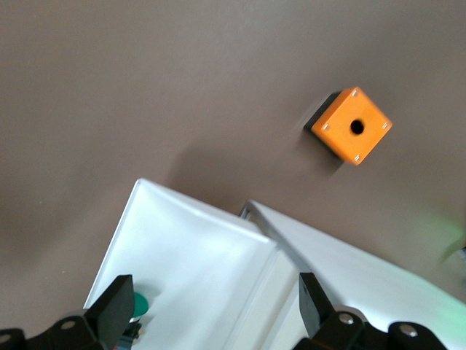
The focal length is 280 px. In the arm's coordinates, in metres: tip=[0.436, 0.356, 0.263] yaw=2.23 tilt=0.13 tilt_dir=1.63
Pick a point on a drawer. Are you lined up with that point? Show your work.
Drawer: pixel (193, 244)
Where the gripper would land: (206, 183)
Error right in the image ≈ -0.021 m
Error up in the image ≈ -0.060 m
Image right, in the arm's axes = (cos(yaw), sin(yaw)) = (cos(2.23), sin(2.23)) = (-0.612, 0.790)
Image up, in the arm's axes = (-sin(yaw), cos(yaw)) = (-0.790, -0.612)
Move = error right · image right + error up · image up = -0.021 · (-0.612, 0.790) + (-0.060) · (-0.790, -0.612) = (0.060, 0.020) m
New position = tip + move = (0.436, 0.356) + (0.060, 0.020) = (0.496, 0.376) m
Distance to move = √(0.060² + 0.020²) = 0.063 m
Lined up (within 0.02 m)? 0.063 ≥ 0.02, so no
